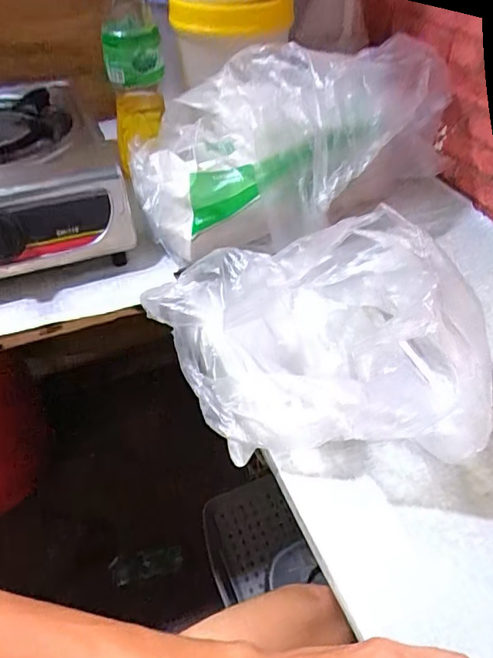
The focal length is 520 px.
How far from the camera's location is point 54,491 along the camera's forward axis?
1110 mm

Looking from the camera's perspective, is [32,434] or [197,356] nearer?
[197,356]

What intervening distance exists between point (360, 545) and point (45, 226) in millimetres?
461

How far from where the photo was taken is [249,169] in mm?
553

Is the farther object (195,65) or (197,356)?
(195,65)

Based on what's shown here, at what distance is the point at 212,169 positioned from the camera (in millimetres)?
560

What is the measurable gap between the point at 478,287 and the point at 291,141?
0.271 meters

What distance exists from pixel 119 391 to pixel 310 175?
683 millimetres

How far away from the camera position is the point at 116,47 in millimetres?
630

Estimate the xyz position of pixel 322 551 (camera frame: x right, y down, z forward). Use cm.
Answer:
(5.9, 17.4, 40.5)

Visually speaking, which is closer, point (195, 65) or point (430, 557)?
point (430, 557)

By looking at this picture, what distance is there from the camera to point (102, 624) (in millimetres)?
347

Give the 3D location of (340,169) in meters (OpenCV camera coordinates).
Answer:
(0.102, -0.173, 0.563)

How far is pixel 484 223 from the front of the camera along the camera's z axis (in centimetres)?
67.2

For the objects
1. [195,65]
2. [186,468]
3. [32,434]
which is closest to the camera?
[195,65]

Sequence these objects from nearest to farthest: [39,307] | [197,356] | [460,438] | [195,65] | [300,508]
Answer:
[460,438]
[300,508]
[197,356]
[39,307]
[195,65]

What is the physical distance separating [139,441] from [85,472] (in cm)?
13.2

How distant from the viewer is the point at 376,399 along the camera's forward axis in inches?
14.28

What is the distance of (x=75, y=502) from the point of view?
112.4 cm

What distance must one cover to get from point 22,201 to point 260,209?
0.866 ft

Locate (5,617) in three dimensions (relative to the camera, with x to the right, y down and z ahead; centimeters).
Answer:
(-16.0, 19.1, 34.3)

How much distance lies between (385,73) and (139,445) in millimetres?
874

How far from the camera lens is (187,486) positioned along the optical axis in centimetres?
117.2
